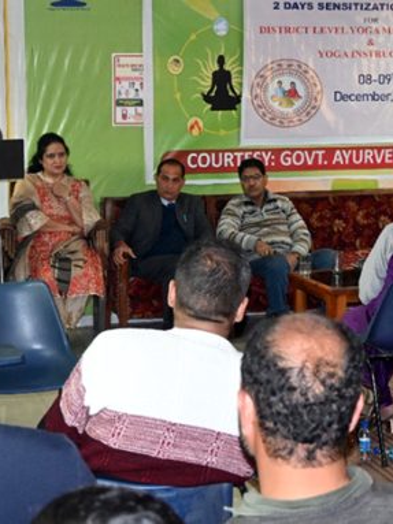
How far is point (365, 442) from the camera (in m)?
5.191
